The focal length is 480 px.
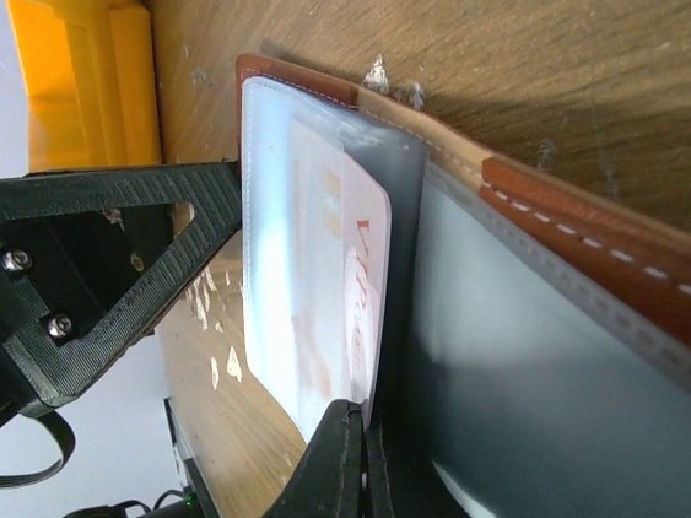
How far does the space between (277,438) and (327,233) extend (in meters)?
0.13

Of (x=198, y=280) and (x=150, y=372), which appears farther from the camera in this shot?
(x=150, y=372)

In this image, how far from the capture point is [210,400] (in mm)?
347

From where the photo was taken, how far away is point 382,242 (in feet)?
0.24

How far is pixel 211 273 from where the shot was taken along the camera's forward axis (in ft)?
0.84

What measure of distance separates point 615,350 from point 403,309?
0.121 ft

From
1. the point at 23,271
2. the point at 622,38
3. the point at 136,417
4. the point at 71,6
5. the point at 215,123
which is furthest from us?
the point at 136,417

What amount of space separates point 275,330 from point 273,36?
7.7cm

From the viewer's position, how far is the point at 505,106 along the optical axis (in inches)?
2.40

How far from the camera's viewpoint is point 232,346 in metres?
0.24

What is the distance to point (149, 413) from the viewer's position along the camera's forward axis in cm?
74.4

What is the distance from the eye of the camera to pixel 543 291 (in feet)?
0.18

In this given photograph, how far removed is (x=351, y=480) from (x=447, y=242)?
0.118 ft

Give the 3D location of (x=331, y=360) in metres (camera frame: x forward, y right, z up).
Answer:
(0.097, -0.003, -0.020)

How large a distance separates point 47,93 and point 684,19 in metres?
0.47

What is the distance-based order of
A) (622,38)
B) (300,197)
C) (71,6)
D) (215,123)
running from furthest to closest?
1. (71,6)
2. (215,123)
3. (300,197)
4. (622,38)

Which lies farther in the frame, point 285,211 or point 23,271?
point 23,271

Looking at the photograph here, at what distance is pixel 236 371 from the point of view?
0.25m

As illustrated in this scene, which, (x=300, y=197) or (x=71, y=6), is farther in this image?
(x=71, y=6)

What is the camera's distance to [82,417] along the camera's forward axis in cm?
70.3

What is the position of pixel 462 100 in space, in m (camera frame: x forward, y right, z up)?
(0.068, 0.017, 0.023)

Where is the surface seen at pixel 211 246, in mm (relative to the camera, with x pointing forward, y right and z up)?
(140, -39, 4)
